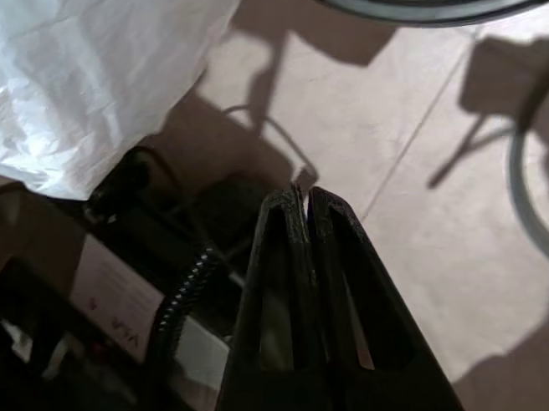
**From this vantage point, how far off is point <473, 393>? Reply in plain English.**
The photo places point <473, 393> at a depth of 59.9 centimeters.

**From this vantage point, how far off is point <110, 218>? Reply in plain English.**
Seen from the camera, point <110, 218> lies at a depth of 46.7 centimeters.

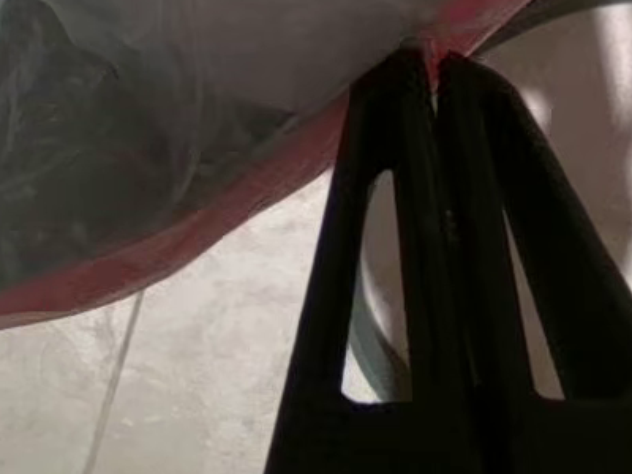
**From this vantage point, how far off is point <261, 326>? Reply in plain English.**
The photo places point <261, 326> at a depth of 47.6 centimeters.

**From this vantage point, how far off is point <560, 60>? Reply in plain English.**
Seen from the camera, point <560, 60> lies at a depth of 41.5 centimeters.

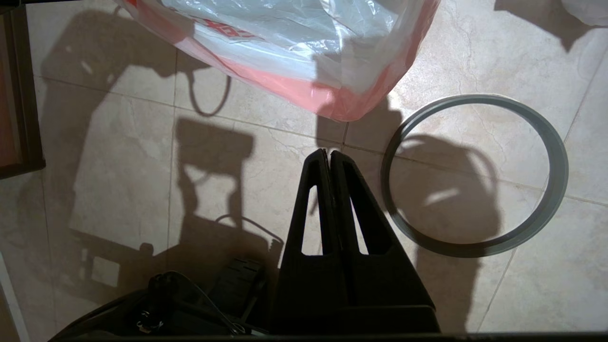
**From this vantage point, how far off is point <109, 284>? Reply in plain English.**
The photo places point <109, 284> at a depth of 70.5 centimeters.

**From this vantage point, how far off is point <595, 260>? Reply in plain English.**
Seen from the camera, point <595, 260> lies at a depth of 45.8 centimeters.

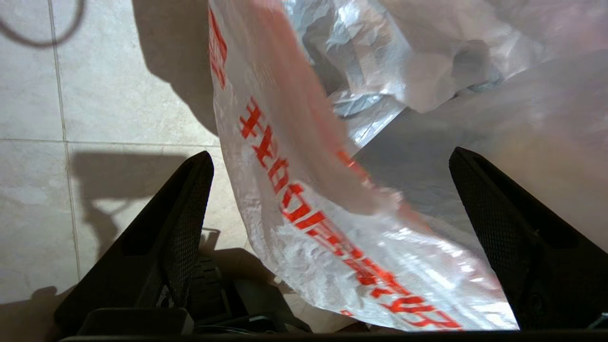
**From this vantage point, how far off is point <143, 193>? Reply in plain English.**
The photo places point <143, 193> at a depth of 49.5 centimeters.

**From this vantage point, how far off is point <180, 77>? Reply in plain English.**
Seen from the camera, point <180, 77> lies at a depth of 41.1 centimeters.

